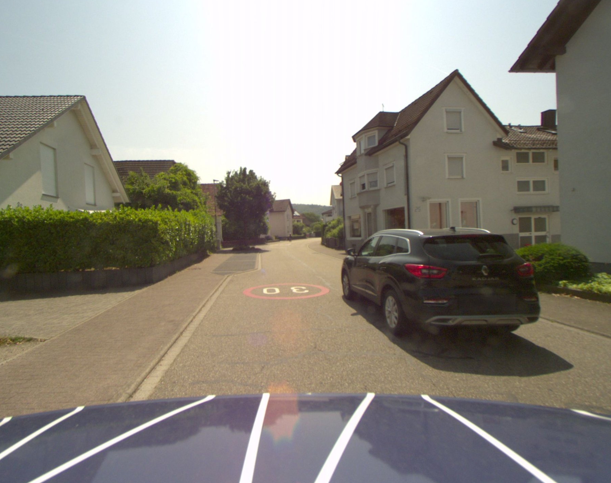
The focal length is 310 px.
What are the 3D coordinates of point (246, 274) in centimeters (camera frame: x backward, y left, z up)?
(-1311, 264, -142)

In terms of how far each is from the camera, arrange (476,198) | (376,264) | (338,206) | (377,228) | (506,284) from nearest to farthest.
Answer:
(506,284)
(376,264)
(476,198)
(377,228)
(338,206)

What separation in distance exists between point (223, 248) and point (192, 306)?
28266 millimetres

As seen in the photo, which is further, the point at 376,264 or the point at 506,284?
the point at 376,264

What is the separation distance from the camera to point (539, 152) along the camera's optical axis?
20314mm

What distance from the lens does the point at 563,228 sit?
1000 cm

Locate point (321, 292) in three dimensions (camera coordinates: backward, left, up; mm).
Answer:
(-8879, -353, -1442)

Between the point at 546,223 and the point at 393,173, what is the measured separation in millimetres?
9148

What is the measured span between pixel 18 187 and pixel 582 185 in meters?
17.9

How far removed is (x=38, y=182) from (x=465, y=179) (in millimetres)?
20588

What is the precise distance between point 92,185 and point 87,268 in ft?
27.5

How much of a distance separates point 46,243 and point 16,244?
0.87 meters

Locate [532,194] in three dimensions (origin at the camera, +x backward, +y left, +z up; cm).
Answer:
(-1945, -1266, 270)

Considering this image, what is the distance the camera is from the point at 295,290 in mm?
9322

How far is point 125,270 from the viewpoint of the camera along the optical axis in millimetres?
11187

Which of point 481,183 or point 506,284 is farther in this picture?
point 481,183

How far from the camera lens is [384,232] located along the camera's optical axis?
67.8 ft

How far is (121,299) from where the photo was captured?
789 cm

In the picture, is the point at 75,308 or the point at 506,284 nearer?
the point at 506,284

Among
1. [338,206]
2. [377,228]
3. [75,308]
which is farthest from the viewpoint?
[338,206]

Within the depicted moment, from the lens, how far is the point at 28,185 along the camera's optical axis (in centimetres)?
1050

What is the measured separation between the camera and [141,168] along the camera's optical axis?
27756mm

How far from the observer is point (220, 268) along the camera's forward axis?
15.3 meters
